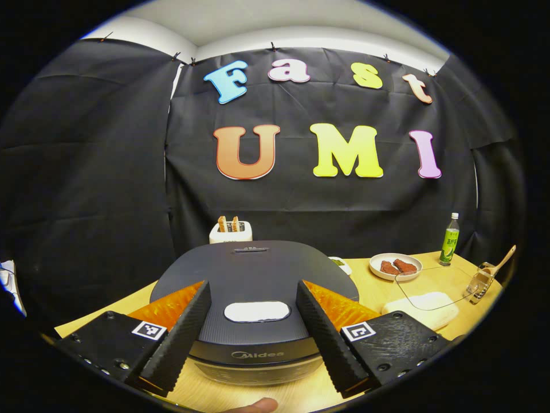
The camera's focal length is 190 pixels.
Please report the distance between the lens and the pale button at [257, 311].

approx. 0.124 meters

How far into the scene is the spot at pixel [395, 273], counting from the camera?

approx. 0.465 meters

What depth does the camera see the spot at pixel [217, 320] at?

approx. 0.110 meters

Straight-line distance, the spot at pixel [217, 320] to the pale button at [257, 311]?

approx. 0.033 meters

